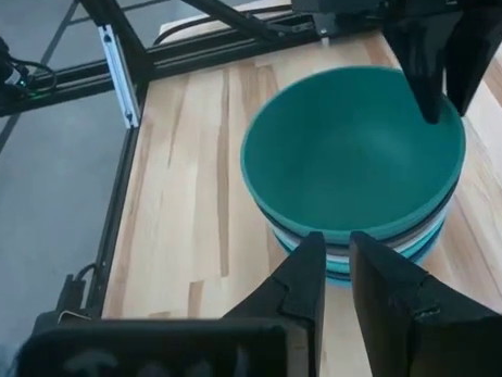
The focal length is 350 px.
Distance from the claw tips to the teal bowl near (350,165) is estimated at 0.178 meters.
